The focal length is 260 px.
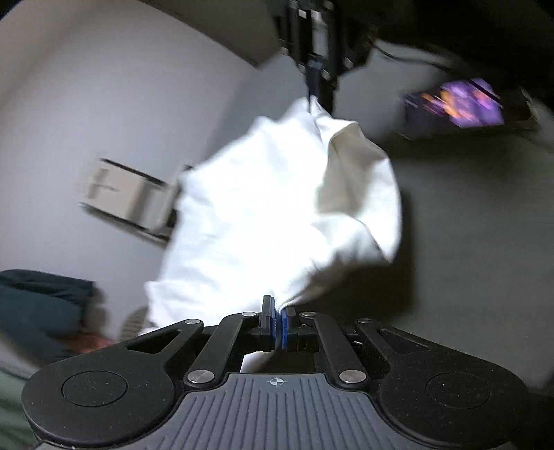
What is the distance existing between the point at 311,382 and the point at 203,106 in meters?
2.281

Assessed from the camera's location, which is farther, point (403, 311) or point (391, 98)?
point (391, 98)

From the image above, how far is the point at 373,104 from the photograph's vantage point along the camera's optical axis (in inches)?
11.04

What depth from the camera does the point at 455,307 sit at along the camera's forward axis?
0.486 ft

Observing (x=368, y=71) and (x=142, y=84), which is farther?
(x=142, y=84)

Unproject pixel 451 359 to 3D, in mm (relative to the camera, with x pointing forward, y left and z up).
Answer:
(61, -52, -36)

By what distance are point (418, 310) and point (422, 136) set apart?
15.9cm

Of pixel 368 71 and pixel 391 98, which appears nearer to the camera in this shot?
pixel 391 98

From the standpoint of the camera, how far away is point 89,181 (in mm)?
1351

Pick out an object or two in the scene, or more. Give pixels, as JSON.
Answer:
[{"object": "lit screen", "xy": [457, 104]}]

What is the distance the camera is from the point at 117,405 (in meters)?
0.044

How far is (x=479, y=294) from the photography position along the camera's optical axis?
137mm

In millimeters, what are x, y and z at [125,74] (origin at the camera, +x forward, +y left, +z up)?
(1487, 1191, 1300)

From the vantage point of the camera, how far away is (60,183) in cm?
124.3

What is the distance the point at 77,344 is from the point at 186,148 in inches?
60.99

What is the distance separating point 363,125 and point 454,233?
0.177 m

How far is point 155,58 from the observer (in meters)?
1.625

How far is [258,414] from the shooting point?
0.164ft
